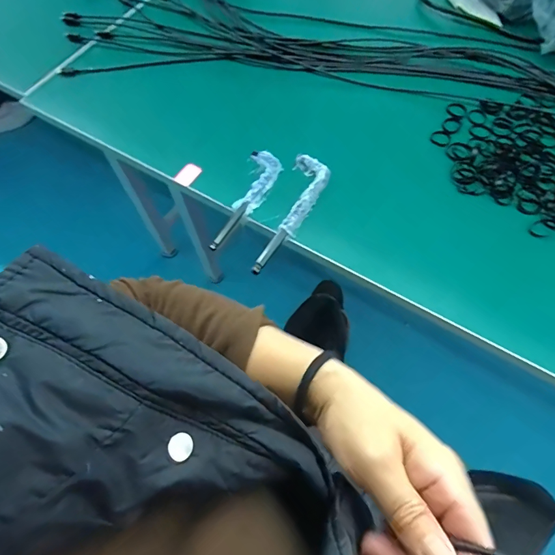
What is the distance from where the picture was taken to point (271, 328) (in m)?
0.315

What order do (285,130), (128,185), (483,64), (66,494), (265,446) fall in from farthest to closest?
(128,185) > (285,130) > (483,64) > (265,446) > (66,494)

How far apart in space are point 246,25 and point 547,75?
49.1 cm

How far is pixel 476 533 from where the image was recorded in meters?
0.195

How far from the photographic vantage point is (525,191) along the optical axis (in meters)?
0.484

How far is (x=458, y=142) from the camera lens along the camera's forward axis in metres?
0.529

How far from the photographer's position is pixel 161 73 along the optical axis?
0.655 metres

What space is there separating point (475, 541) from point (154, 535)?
154 mm

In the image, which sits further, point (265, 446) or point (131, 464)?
point (265, 446)

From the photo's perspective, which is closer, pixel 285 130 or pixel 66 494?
pixel 66 494

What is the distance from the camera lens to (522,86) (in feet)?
1.867

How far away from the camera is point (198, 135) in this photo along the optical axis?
853 mm

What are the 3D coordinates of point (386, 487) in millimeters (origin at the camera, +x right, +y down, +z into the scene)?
(57, 110, 206)

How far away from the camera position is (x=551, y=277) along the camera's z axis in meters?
0.465

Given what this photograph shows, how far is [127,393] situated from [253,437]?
0.063 metres

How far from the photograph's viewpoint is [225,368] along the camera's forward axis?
0.173 m

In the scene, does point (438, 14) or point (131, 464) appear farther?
point (438, 14)

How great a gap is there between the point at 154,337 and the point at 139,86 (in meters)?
0.633

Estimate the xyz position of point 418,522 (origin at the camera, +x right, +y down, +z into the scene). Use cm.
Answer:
(7.1, 12.3, 20.0)

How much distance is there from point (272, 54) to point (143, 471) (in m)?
0.658

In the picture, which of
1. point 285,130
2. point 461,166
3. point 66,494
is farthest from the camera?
point 285,130

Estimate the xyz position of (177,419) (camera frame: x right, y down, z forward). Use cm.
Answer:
(-4.2, 6.0, 16.6)

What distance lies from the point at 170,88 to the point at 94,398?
684 millimetres
